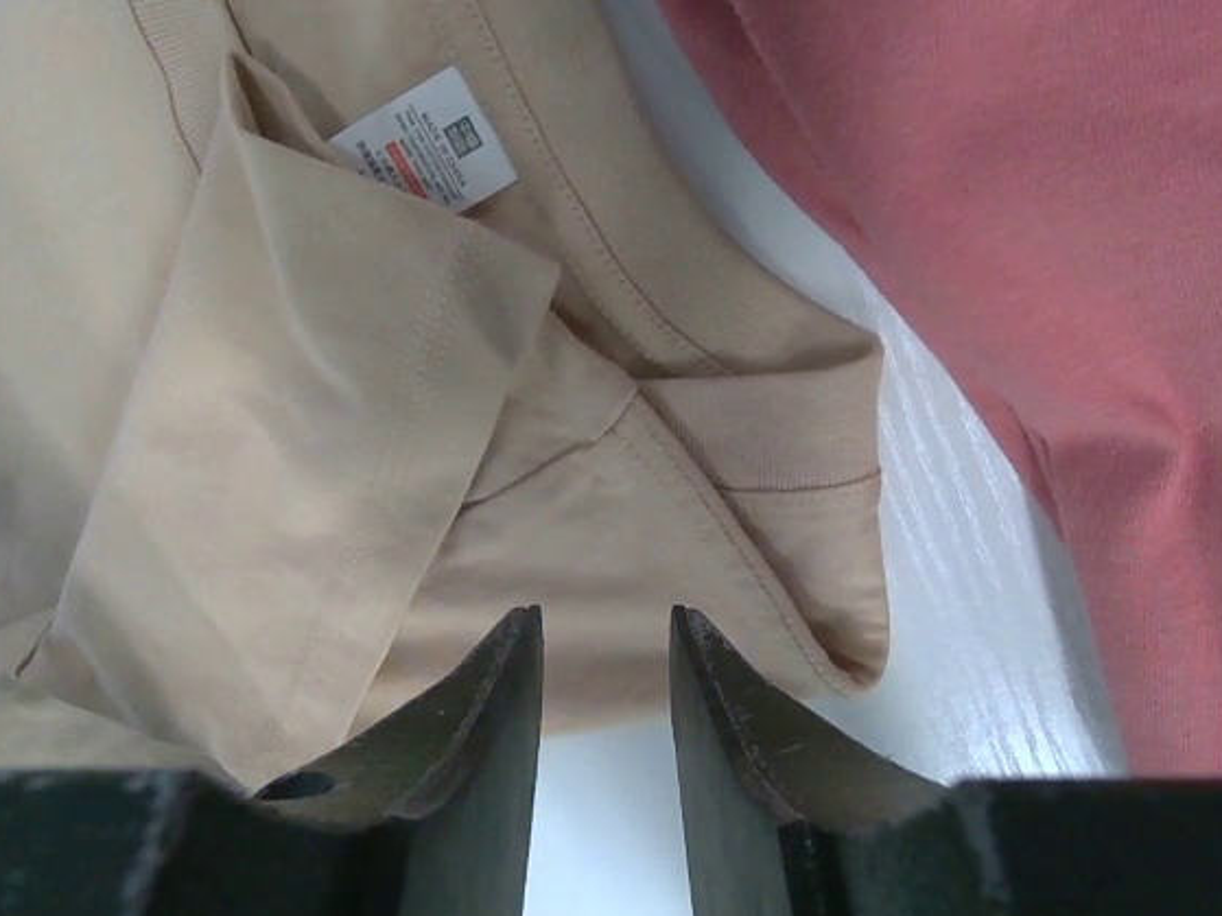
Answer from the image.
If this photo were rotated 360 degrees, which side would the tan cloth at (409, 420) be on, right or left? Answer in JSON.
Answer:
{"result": "left"}
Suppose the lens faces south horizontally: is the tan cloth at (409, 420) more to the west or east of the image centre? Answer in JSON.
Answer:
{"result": "east"}
